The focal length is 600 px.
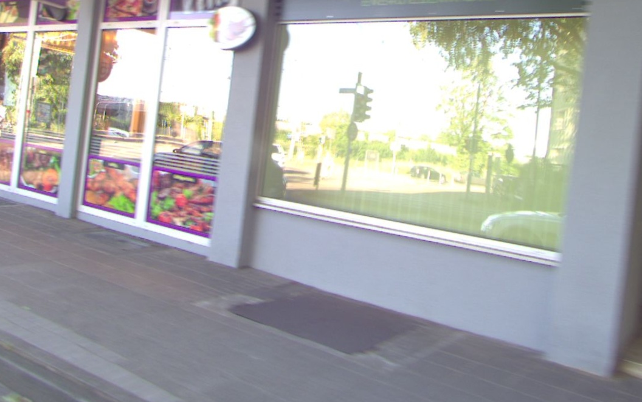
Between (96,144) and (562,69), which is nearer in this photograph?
(562,69)

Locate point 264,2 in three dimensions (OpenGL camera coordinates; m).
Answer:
(-0.59, 1.97, -6.08)

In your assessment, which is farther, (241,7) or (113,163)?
(113,163)

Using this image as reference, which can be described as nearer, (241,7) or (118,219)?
(241,7)

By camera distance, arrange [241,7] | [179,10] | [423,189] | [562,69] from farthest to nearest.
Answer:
[179,10] > [241,7] > [423,189] > [562,69]

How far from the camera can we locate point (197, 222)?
266 inches

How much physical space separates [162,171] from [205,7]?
6.32 ft

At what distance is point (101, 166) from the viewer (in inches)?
308

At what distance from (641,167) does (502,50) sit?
1673 mm

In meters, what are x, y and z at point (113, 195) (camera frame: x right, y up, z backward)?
(-2.63, 0.08, -7.63)

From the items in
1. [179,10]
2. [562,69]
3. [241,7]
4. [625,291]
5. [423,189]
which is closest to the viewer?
[625,291]

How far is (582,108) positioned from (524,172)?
41.9 inches

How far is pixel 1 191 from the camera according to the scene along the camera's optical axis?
9.23 metres

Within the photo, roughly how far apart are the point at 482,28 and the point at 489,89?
0.57 meters

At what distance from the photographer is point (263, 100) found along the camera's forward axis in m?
6.18

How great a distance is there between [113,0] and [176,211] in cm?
293

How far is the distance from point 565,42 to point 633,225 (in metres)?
1.70

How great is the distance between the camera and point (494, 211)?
17.9ft

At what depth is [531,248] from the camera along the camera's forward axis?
5.26m

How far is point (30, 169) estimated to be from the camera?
8.82 m

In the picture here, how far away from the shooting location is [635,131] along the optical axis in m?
4.15

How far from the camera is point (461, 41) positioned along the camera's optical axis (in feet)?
18.6

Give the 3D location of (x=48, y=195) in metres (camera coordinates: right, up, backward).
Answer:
(-3.88, 0.08, -8.54)
